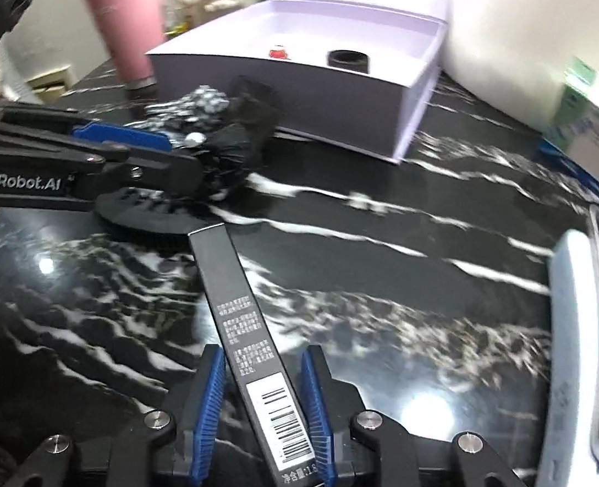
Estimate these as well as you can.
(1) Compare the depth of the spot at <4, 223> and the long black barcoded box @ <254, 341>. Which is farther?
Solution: The spot at <4, 223>
